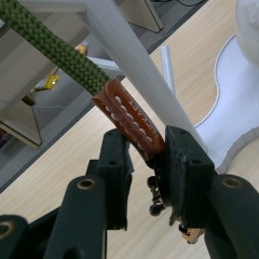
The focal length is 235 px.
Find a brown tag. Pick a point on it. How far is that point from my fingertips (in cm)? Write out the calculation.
Where the fingertips would meet: at (146, 145), depth ≈ 11.4 cm
Brown tag: at (130, 122), depth ≈ 9.1 cm
Ahead = object depth − fingertip depth = 9.1 − 11.4 = -2.3 cm
Right of the fingertips ≈ -0.8 cm
Down from the fingertips ≈ -1.0 cm
Straight-line distance = √(ahead² + right² + down²) = √((-2.3)² + (-0.8)² + (-1.0)²) = 2.6 cm
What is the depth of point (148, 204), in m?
0.246
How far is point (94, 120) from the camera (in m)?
0.383
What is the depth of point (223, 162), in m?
0.216
